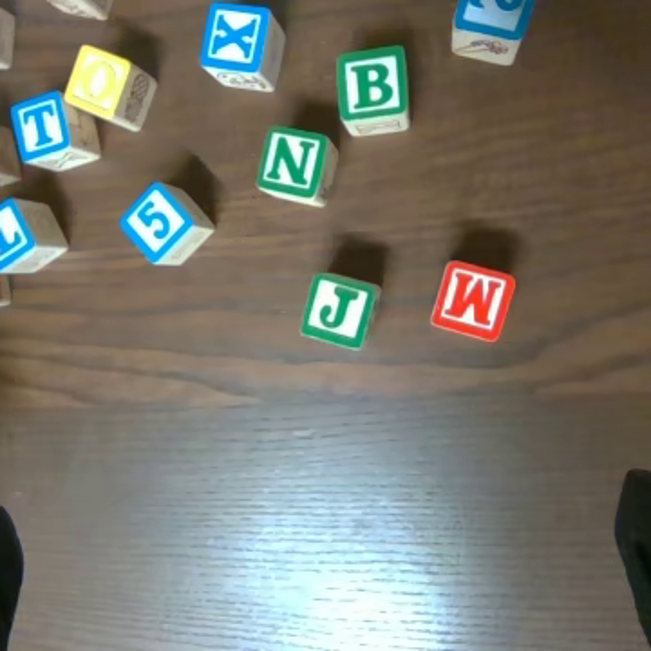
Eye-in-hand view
Operator: If this photo were mirrored by mistake, on which side of the yellow cube near (113, 87) would the blue-faced cube near (241, 55) appear, left or right?
A) left B) right
Robot: A
Operator: Would an arrow drawn from the gripper pointing toward the yellow cube near (113, 87) aim to the left or right?
A) right B) left
Robot: B
Operator: Should I tell a person facing the camera to turn to their left from the green picture cube near (342, 297) to find the blue-faced cube near (241, 55)?
A) no B) yes
Robot: A
Operator: Scanning the photo bottom row first and moving up, which gets encountered later, the green picture cube near (342, 297) or the yellow cube near (113, 87)?
A) the green picture cube B) the yellow cube
Robot: B
